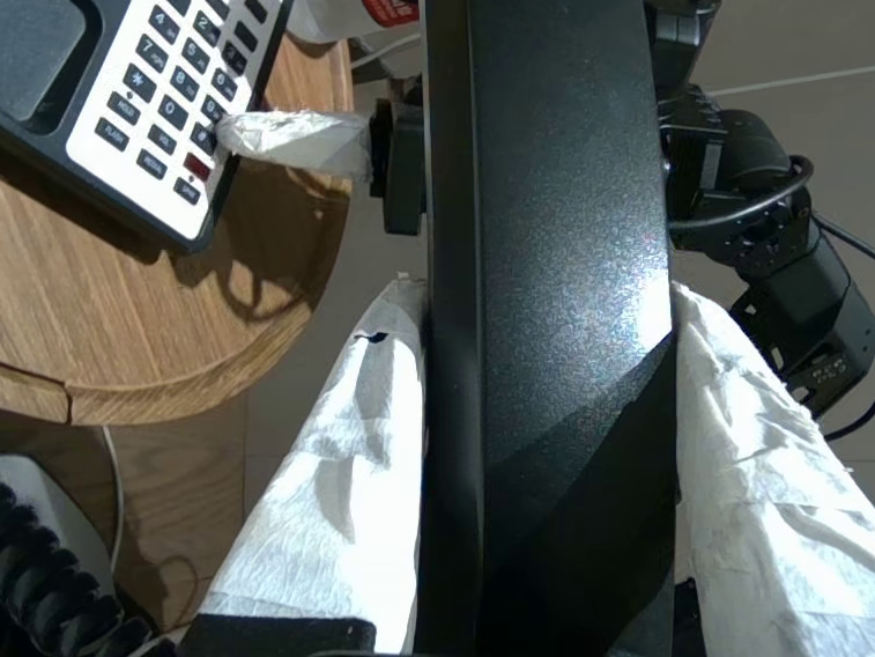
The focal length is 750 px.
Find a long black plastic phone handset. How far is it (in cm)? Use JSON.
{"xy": [542, 265], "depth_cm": 9.9}
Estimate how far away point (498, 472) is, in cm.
9.5
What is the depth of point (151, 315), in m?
0.371
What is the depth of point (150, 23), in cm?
32.5
